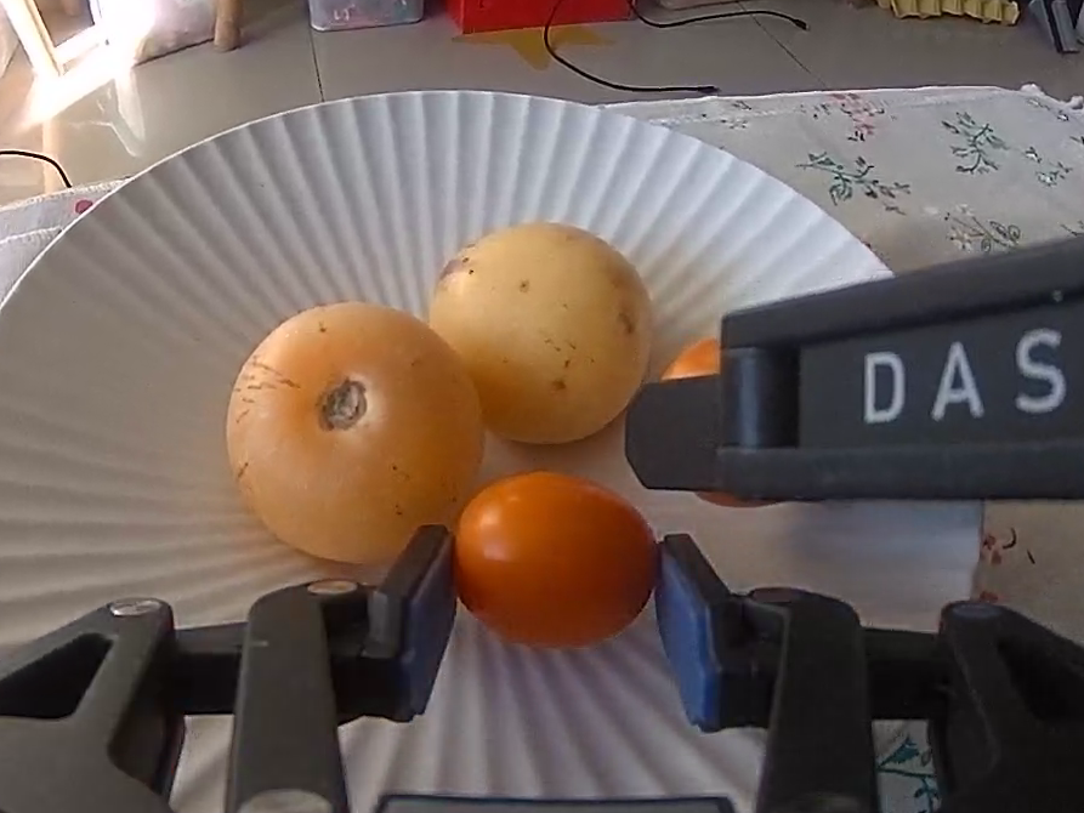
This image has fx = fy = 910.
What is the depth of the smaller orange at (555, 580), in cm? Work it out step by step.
Actual size ≈ 2.8 cm
Endpoints: (555, 473), (555, 647)
Size in the image = 647 - 473 = 174 px
Distance = focal length * actual size / size in the image = 910 * 2.8 / 174 = 14.6 cm
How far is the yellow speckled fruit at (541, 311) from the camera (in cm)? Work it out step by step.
Actual size ≈ 4.8 cm
Endpoints: (497, 232), (605, 426)
Size in the image = sqrt((605 - 497)^2 + (426 - 232)^2) = 222 px
Distance = focal length * actual size / size in the image = 910 * 4.8 / 222 = 19.7 cm
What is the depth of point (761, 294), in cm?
21.8
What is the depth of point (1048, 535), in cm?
20.4
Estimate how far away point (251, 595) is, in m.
0.162
